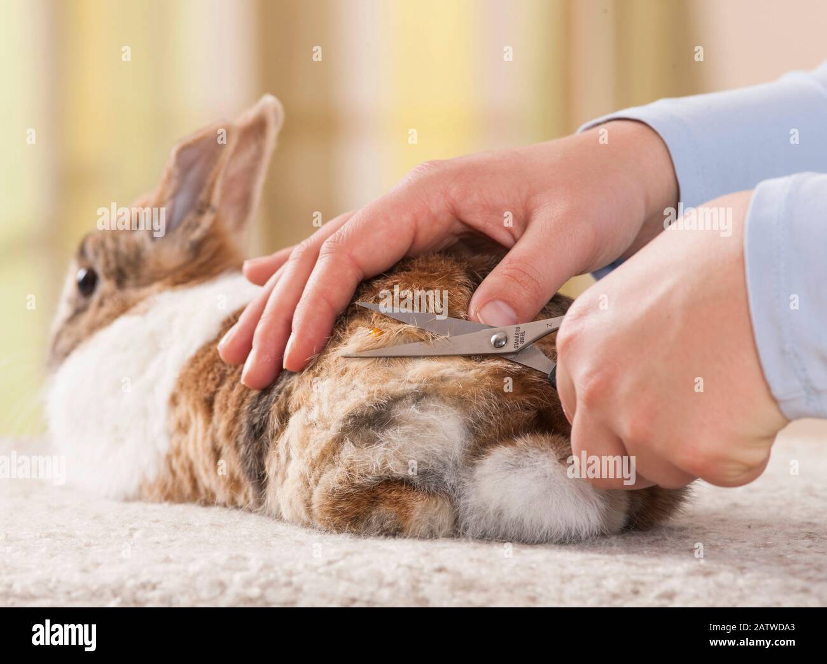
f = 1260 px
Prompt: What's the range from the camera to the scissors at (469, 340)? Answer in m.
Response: Around 0.46m.

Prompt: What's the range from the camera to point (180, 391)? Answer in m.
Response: Around 0.57m.

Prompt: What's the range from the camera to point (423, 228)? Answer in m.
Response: Around 0.51m.

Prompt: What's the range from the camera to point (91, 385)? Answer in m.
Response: Around 0.62m.

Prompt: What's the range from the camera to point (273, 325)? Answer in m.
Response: Around 0.52m.

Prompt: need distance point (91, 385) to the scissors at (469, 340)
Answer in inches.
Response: Around 9in.

